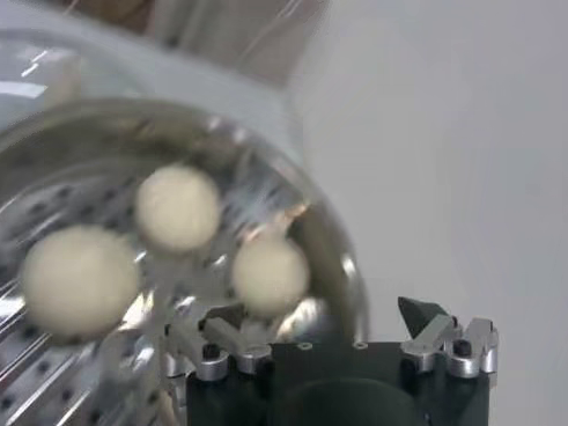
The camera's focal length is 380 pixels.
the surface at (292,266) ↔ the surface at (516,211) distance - 26.6 centimetres.
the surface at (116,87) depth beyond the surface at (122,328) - 33.3 centimetres.
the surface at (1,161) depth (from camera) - 25.1 centimetres.
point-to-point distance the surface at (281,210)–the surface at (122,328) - 18.2 centimetres.
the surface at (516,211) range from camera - 40.8 centimetres.
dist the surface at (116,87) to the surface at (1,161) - 40.6 centimetres.
